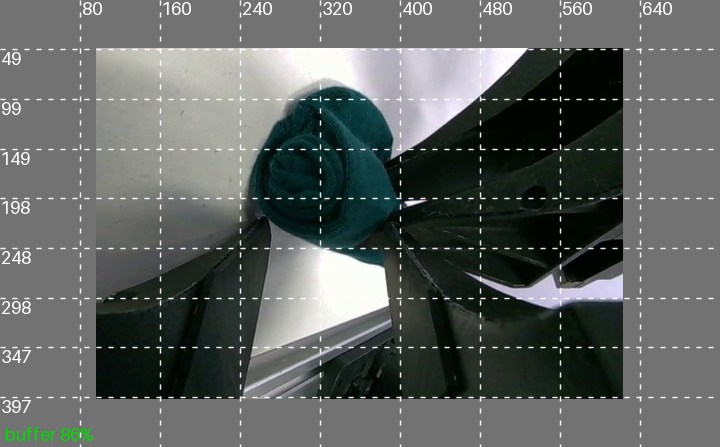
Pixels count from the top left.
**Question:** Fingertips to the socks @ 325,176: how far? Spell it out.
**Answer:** three centimetres

